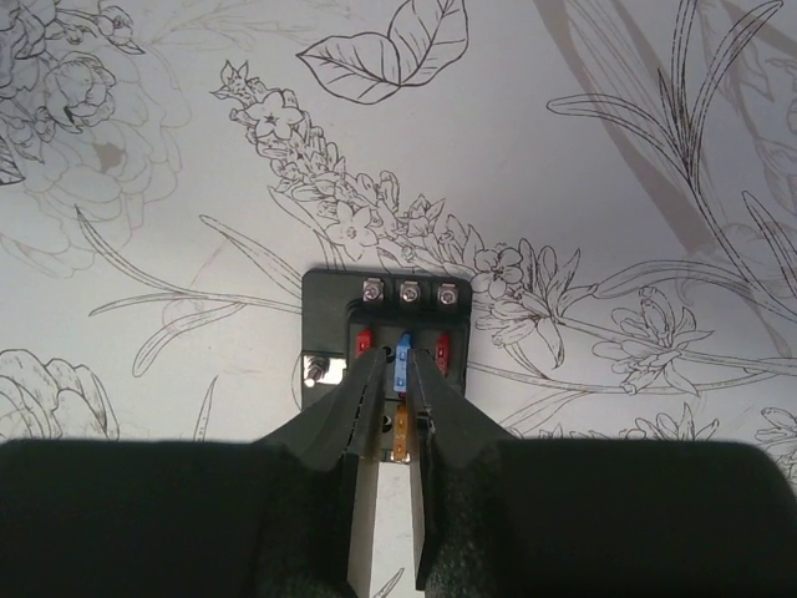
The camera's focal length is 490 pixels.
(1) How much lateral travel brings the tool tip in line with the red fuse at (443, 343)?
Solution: Right by 2.2 cm.
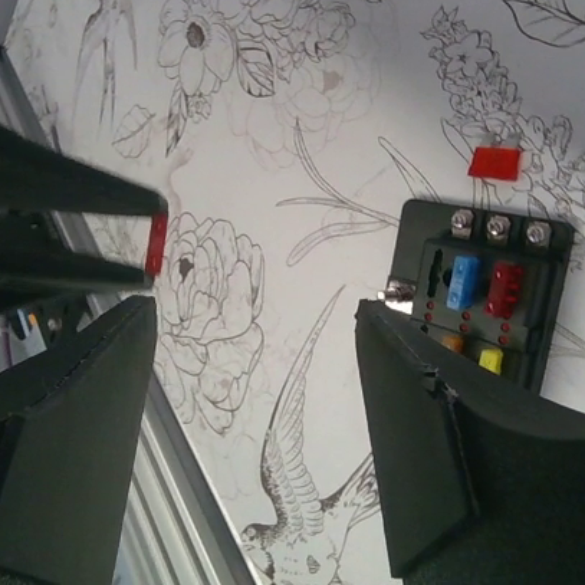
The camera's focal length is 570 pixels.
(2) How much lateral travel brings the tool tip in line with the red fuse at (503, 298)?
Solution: Right by 8.8 cm.
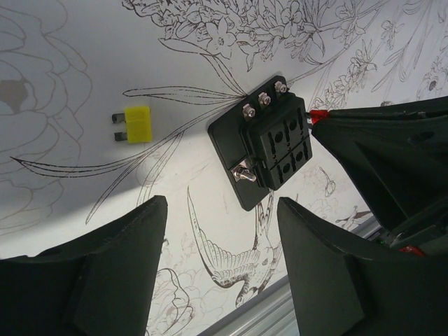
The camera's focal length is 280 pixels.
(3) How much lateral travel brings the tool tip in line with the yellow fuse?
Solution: Left by 3.9 cm.
